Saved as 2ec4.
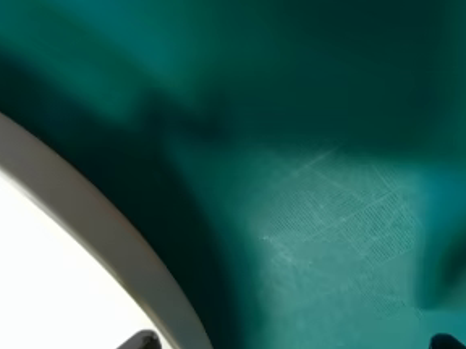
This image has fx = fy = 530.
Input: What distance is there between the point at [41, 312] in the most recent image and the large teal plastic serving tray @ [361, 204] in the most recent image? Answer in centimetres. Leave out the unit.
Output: 7.7
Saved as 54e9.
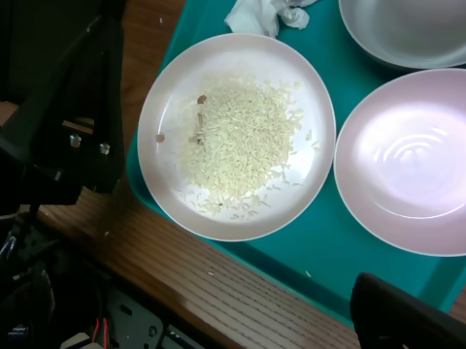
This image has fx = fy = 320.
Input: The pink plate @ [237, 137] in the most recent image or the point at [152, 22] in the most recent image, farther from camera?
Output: point at [152, 22] in the most recent image
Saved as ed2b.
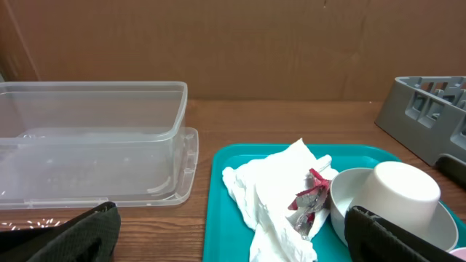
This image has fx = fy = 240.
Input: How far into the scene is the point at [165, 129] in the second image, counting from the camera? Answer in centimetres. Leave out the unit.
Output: 32.1
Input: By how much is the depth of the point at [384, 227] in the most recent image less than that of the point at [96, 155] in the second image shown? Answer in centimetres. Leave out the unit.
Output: 7.9
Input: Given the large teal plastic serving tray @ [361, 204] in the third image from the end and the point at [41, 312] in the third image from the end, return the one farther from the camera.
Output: point at [41, 312] in the third image from the end
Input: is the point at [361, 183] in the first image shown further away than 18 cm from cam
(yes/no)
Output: No.
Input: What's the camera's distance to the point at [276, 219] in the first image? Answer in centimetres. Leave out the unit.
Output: 10.0
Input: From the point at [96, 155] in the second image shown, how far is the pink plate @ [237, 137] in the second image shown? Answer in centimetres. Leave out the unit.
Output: 15.2
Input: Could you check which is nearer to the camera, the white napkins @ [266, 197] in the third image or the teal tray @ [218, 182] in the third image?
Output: white napkins
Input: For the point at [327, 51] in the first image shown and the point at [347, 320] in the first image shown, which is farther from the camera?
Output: point at [347, 320] in the first image shown
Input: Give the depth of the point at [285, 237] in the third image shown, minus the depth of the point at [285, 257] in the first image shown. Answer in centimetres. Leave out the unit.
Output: 12.3
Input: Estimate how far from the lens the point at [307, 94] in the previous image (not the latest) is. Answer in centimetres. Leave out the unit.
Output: 27.8
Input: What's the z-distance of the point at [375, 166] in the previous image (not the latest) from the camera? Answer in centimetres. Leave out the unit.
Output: 26.4
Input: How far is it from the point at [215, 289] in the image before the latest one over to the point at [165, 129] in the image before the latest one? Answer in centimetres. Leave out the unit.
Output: 16.9
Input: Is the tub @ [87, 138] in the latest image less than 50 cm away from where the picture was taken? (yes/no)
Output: Yes.
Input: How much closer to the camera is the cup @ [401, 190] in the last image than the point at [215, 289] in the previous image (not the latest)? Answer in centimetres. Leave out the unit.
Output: 9.4
